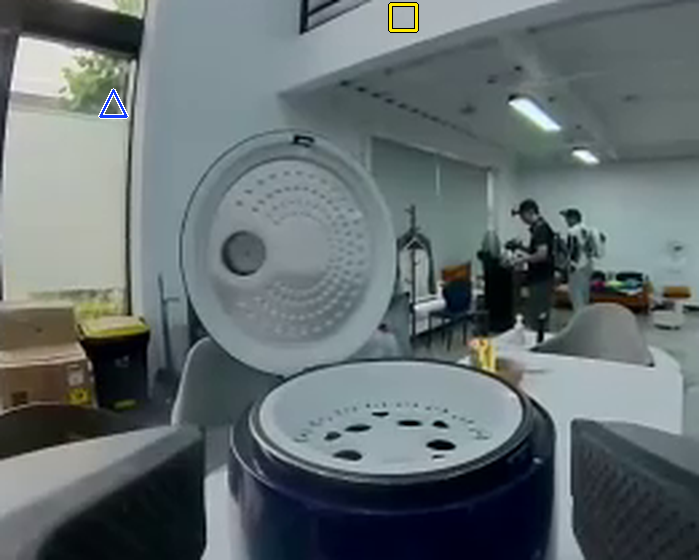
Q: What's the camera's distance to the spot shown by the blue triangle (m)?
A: 2.96m
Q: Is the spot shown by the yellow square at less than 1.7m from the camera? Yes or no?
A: no
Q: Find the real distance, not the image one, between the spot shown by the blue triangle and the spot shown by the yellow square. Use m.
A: 2.40m
